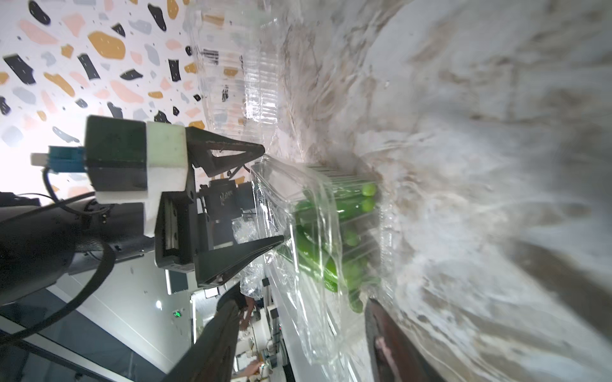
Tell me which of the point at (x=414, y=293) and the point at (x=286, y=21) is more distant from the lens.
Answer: The point at (x=286, y=21).
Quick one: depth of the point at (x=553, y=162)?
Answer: 7.2 cm.
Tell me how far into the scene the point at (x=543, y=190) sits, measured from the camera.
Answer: 7.5 cm.
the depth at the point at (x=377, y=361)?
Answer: 8.3 cm.
